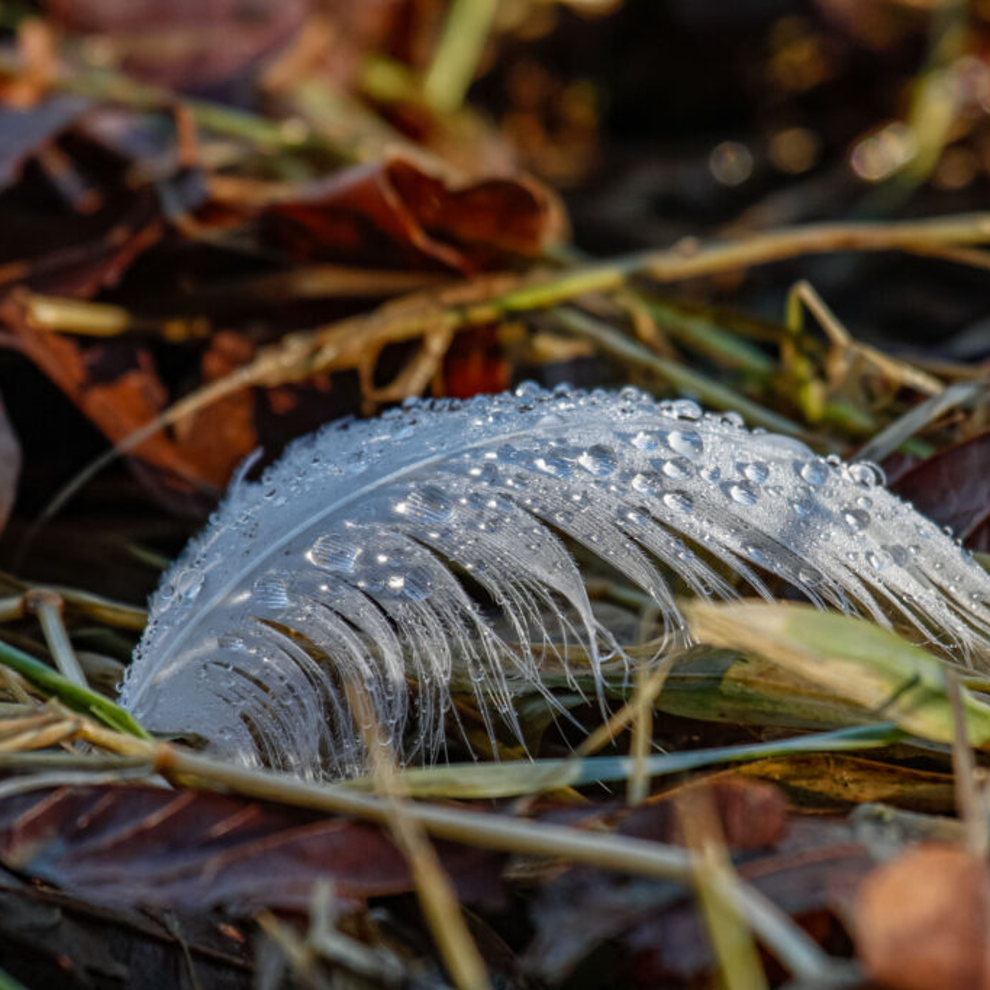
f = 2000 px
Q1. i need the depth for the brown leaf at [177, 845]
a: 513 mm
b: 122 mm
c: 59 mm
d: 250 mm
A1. b: 122 mm

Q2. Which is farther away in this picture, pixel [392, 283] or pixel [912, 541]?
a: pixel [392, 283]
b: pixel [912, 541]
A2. a: pixel [392, 283]

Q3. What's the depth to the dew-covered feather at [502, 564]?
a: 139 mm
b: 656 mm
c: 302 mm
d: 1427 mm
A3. a: 139 mm

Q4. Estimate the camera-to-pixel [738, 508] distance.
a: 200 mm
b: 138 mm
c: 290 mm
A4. b: 138 mm

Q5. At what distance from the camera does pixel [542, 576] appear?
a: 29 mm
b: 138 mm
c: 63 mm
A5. b: 138 mm

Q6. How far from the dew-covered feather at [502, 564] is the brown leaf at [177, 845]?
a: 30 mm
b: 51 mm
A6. a: 30 mm

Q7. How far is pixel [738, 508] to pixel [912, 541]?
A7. 13 mm

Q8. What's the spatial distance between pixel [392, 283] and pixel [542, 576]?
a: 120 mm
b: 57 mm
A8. b: 57 mm

